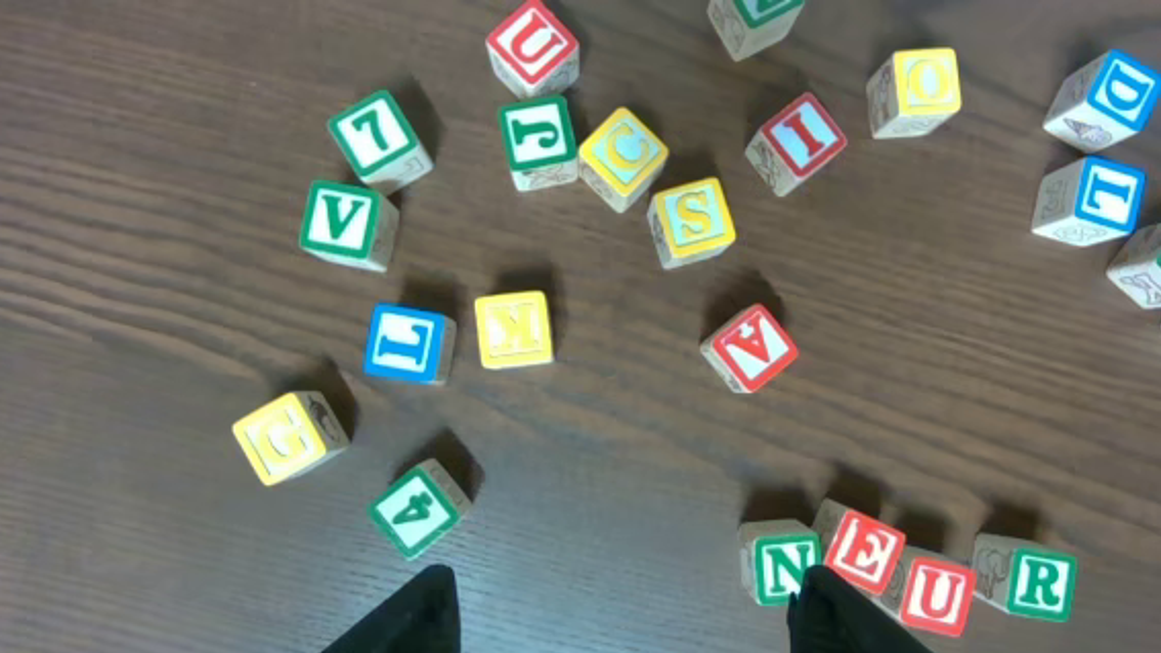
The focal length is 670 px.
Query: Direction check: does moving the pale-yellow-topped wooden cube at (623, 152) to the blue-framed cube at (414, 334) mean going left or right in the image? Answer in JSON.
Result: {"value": "left"}
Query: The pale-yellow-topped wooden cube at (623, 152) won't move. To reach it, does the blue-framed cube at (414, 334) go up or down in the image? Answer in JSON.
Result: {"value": "up"}
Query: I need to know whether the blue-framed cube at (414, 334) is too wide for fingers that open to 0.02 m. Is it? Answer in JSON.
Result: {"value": true}
